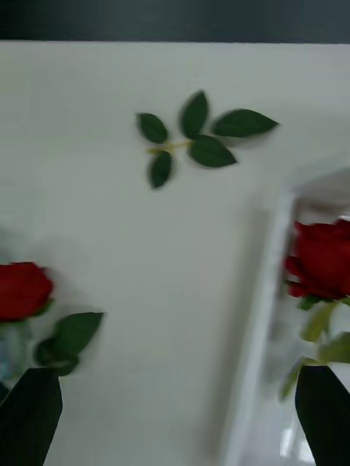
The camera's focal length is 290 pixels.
Operator: A list of the two items meant to run from right to left was accidentally written left to right. Which item heads that mistaken list, the large green leaf at (195,115) or the red flower at (21,290)?
Robot: the red flower
Operator: If the arm slides the red flower at (21,290) to the right in the image, does that move it toward or away from the large green leaf at (195,115)?
Robot: toward
Operator: If the big green leaf at (235,124) is the target, which direction of camera turn would worsen the aim, right or left?
Robot: left
